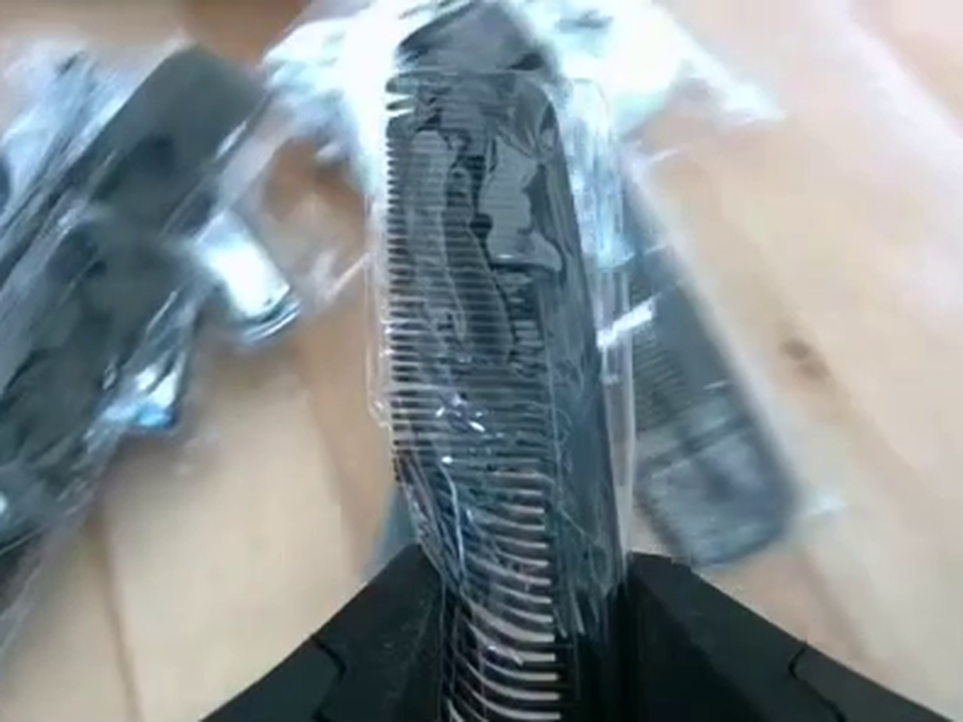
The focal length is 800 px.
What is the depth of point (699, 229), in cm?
18.4
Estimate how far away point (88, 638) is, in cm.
14.4
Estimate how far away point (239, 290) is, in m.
0.164
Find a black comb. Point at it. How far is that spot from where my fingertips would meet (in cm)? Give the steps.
Where the fingertips would meet: pixel (533, 576), depth ≈ 10.9 cm
Black comb: pixel (497, 404), depth ≈ 10.0 cm
Ahead = object depth − fingertip depth = 10.0 − 10.9 = -0.9 cm
Right of the fingertips ≈ -0.5 cm
Down from the fingertips ≈ -2.3 cm
Straight-line distance = √(ahead² + right² + down²) = √((-0.9)² + (-0.5)² + (-2.3)²) = 2.5 cm
